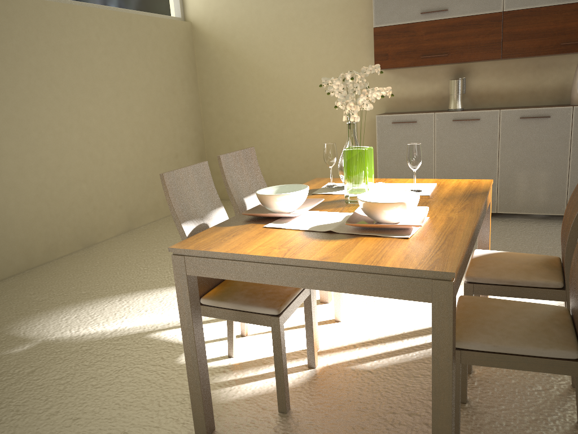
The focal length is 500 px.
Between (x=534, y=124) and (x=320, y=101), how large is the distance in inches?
87.2

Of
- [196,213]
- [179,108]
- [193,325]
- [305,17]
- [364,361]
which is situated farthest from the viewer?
[179,108]

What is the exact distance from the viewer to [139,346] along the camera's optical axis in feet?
9.09

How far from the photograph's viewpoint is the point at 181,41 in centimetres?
592

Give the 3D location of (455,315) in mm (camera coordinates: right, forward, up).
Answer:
(487, 1466, -288)

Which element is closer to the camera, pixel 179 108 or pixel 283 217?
pixel 283 217

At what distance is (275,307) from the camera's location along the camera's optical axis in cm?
201

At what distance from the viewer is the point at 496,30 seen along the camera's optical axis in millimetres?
4402

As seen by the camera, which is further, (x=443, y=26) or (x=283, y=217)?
(x=443, y=26)

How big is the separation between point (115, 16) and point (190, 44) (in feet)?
3.98

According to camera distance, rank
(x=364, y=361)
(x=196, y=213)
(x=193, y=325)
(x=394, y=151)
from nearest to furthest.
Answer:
(x=193, y=325) → (x=196, y=213) → (x=364, y=361) → (x=394, y=151)

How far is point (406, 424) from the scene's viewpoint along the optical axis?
1985 mm

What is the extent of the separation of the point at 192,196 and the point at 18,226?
104 inches

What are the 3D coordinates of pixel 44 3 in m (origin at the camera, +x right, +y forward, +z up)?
(-2.08, 4.26, 1.81)

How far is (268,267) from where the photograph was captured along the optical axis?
1659 millimetres

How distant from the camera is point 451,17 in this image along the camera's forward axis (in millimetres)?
4535

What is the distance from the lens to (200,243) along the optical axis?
6.05 ft

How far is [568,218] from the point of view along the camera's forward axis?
211cm

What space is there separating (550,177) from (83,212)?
4311mm

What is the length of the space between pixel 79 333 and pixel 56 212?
6.03 feet

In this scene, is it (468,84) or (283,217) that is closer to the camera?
(283,217)

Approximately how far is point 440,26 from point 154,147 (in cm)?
320

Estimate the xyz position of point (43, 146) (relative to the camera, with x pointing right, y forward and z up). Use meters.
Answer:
(-2.11, 4.31, 0.61)
